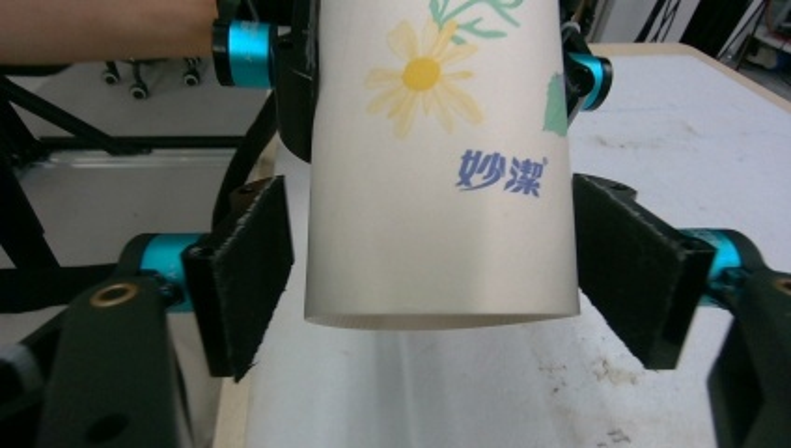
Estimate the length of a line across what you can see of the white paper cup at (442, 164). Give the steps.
Physical size ≈ 5.4 cm
Edges: (314, 164), (568, 164)
Size in pixels = 568 − 314 = 254 px
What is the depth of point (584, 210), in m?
0.096
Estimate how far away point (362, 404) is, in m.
0.186
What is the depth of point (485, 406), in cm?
18.7
